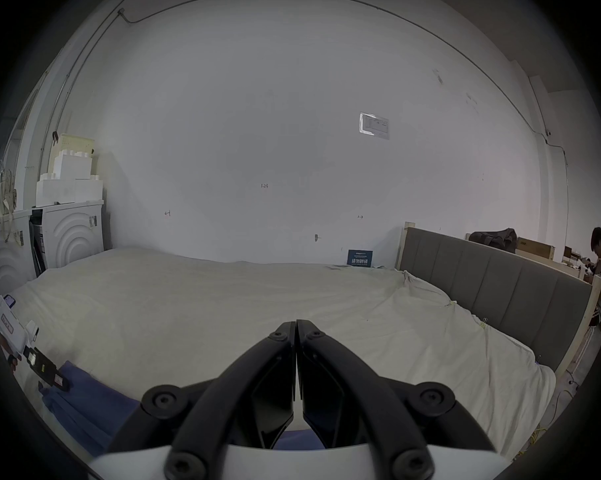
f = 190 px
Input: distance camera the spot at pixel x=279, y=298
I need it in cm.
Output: about 67.9 centimetres
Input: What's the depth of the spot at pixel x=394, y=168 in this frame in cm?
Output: about 111.3 centimetres
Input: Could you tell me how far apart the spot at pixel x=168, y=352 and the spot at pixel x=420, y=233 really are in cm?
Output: about 123.7 centimetres
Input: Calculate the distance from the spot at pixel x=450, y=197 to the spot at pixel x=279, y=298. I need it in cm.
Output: about 151.4 centimetres
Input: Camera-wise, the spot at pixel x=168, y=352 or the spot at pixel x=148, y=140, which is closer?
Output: the spot at pixel x=168, y=352
